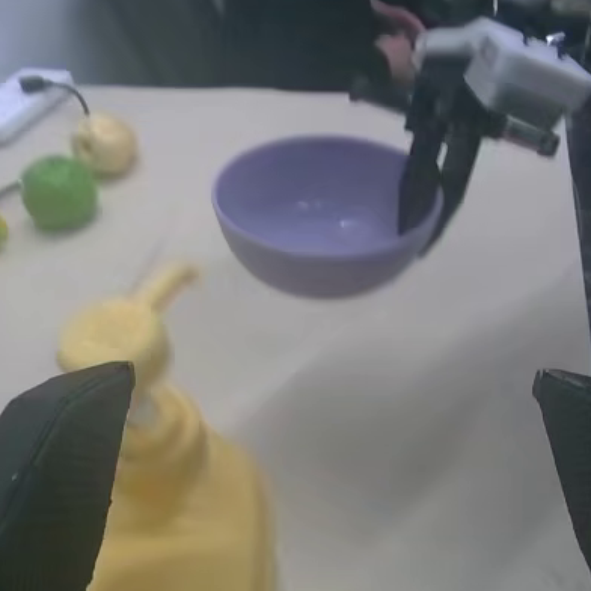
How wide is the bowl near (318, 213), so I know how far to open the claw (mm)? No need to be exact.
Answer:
117
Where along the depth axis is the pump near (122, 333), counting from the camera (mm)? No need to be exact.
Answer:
152
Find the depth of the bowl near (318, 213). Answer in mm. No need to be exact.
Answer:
360
